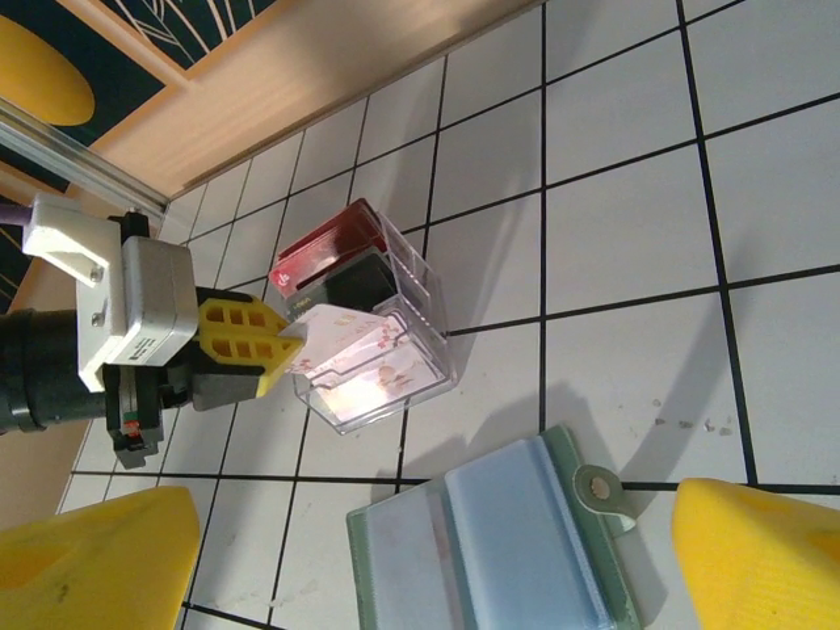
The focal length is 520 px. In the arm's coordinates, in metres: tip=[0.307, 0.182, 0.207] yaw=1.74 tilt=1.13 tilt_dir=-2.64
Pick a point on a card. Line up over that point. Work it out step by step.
Card: at (331, 328)
Spot straight below the gripper: (683, 584)
Error right in the image ≈ -0.143 m
Error up in the image ≈ 0.141 m
Image right, in the arm's axes = (cos(yaw), sin(yaw)) = (cos(1.74), sin(1.74)) = (-0.168, 0.986)
Image up, in the arm's axes = (-sin(yaw), cos(yaw)) = (-0.986, -0.168)
Move = error right × image right + error up × image up = -0.143 × (-0.168, 0.986) + 0.141 × (-0.986, -0.168) = (-0.115, -0.165) m
Goal = tip + move = (0.307, 0.182) + (-0.115, -0.165) = (0.192, 0.017) m
Distance to move = √((-0.115)² + (-0.165)²) = 0.201 m
Lined up already (within 0.02 m)? 0.201 ≥ 0.02, so no
